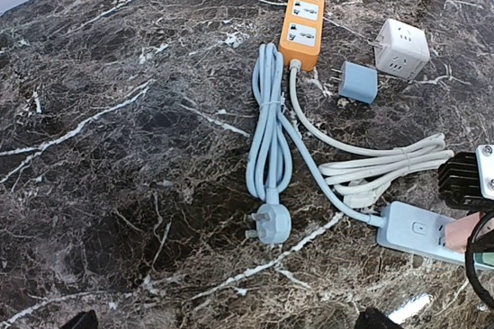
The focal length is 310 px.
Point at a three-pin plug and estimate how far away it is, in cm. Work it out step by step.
Pixel: (272, 222)
Opposite edges: (265, 243), (276, 204)
Span in the image = sqrt((276 - 265)^2 + (243 - 204)^2) = 41 px
Actual span: about 3.7 cm
Depth = focal length * actual span / span in the image = 310 * 3.7 / 41 = 28.0 cm
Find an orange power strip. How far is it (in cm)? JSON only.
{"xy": [302, 22], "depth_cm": 34.6}
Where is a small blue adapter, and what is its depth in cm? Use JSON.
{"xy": [358, 84], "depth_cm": 32.3}
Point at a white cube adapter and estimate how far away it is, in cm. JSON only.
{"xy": [401, 45], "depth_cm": 31.2}
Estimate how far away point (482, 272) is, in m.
0.270
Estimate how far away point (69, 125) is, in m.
0.329
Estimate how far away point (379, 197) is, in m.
0.304
